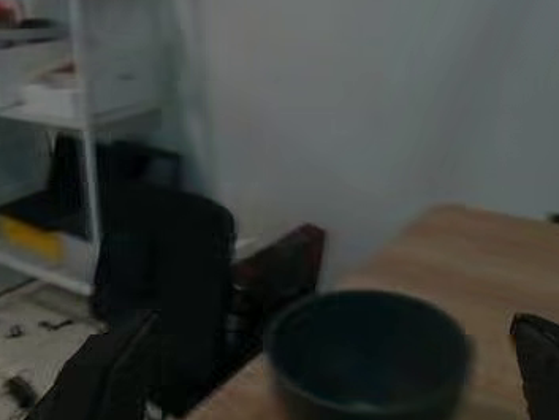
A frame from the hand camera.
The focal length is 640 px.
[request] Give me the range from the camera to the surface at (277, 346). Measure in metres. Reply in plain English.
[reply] Relative to the camera, the surface at (277, 346) sits at a depth of 0.288 metres.
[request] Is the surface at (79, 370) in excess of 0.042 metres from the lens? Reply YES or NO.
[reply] YES
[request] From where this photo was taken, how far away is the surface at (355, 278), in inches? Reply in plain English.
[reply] The camera is separated from the surface at (355, 278) by 18.9 inches.
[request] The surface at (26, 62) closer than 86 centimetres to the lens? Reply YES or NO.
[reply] NO
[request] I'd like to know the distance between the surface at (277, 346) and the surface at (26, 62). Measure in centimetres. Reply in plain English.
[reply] As the crow flies, the surface at (277, 346) to the surface at (26, 62) is 129.5 centimetres.
